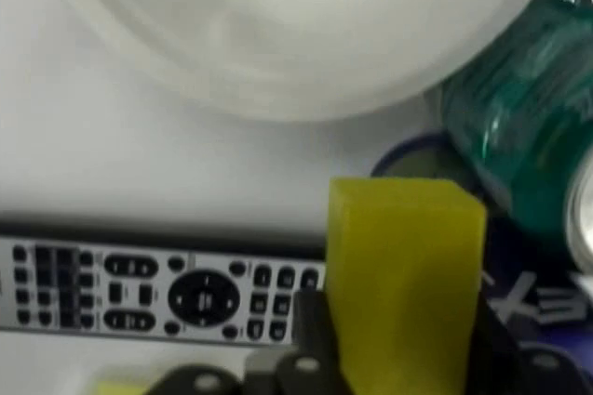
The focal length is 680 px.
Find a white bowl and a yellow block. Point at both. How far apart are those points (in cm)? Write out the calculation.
White bowl: at (314, 46), depth ≈ 22.2 cm
Yellow block: at (405, 220), depth ≈ 14.1 cm
Offset across the image ≈ 6.2 cm
Depth offset = 22.2 - 14.1 = 8.1 cm
Total distance = √(offset across the image² + depth offset²) = √(6.2² + 8.1²) = 10.2 cm
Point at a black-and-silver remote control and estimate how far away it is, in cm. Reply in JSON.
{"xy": [78, 281], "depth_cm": 27.3}
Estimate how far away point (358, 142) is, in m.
0.268
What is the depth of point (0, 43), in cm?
24.5
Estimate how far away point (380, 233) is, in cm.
14.2
